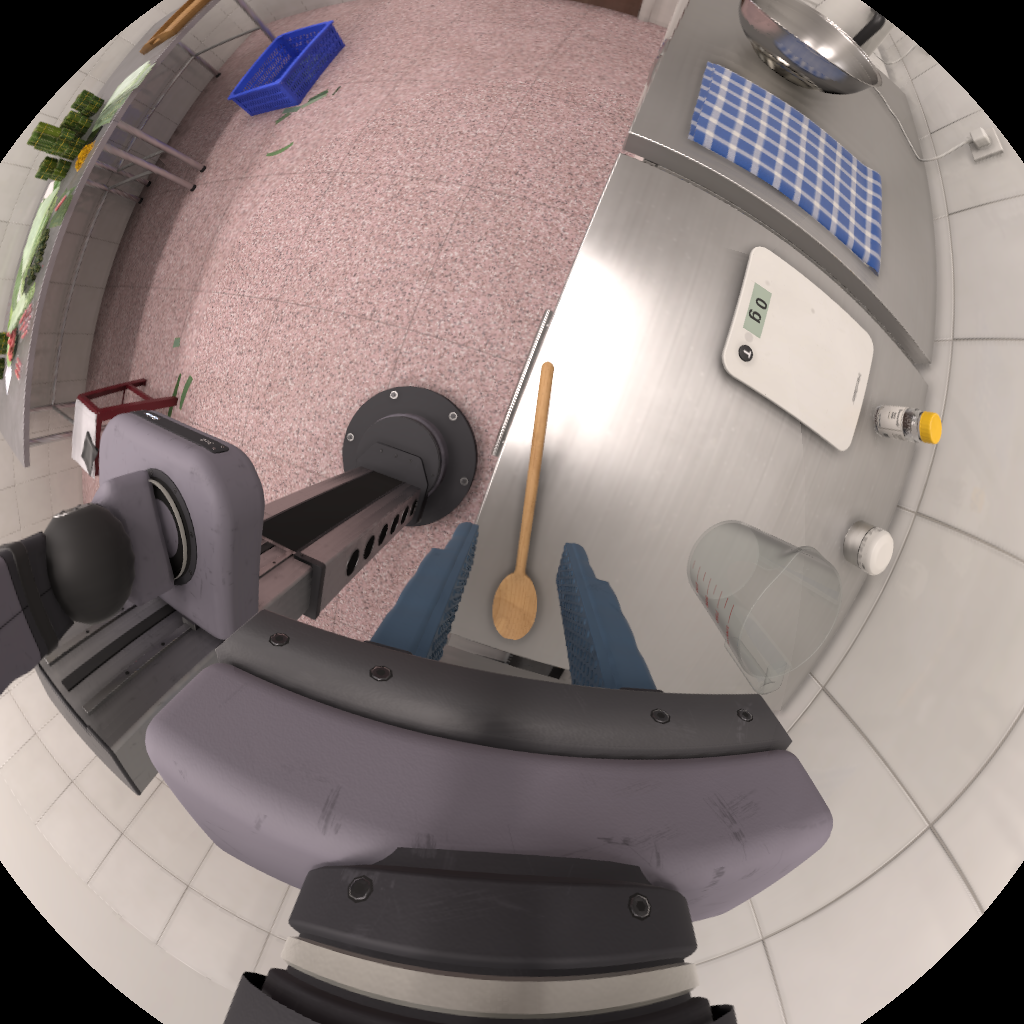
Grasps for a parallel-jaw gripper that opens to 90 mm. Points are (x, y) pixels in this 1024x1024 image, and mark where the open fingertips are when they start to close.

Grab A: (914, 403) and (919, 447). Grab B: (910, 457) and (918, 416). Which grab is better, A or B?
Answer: A

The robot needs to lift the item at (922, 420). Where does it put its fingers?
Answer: [[915, 449], [917, 401]]

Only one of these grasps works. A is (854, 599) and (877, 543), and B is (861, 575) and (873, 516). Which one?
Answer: B

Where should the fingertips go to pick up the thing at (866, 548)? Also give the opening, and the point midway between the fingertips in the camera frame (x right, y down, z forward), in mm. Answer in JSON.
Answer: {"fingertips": [[855, 574], [878, 519]], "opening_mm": 82, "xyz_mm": [478, 47, 339]}

